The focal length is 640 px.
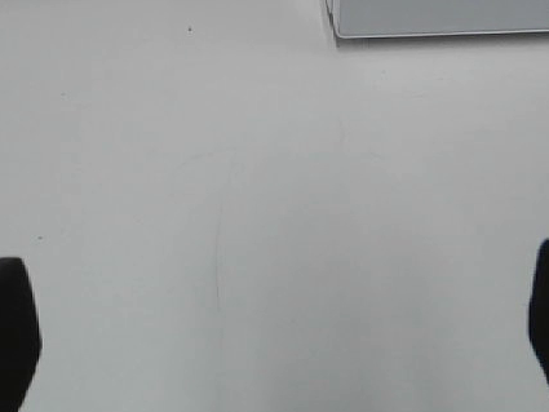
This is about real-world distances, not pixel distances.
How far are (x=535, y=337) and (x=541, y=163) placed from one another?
0.377 meters

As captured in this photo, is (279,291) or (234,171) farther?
(234,171)

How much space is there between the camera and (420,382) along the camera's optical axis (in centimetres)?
37.2

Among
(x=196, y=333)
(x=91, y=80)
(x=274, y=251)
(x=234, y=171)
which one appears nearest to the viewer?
(x=196, y=333)

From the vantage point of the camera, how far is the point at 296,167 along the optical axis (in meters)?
0.468

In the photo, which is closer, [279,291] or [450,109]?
[279,291]

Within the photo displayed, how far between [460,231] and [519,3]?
212 millimetres

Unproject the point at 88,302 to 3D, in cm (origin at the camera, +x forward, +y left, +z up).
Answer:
(40.5, 11.6, -6.0)

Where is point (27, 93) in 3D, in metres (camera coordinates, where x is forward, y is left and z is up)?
(0.518, 0.199, 0.091)

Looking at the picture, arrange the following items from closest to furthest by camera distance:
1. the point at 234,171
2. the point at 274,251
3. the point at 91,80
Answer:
1. the point at 274,251
2. the point at 234,171
3. the point at 91,80

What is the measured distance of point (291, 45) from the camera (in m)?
0.549

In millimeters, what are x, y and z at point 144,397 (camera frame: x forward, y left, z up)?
(370, 74, -108)

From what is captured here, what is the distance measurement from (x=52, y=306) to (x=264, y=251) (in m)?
0.137

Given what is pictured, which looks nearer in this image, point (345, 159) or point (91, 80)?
point (345, 159)

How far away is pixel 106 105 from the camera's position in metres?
0.508

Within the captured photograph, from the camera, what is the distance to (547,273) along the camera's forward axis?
0.117 m

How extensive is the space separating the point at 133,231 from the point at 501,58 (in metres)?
0.336

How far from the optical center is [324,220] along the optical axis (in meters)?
0.440

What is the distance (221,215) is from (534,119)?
0.255 meters

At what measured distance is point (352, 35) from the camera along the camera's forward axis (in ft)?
1.724

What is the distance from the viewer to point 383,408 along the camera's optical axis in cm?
36.4

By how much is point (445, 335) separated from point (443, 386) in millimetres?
32

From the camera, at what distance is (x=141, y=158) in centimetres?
47.5
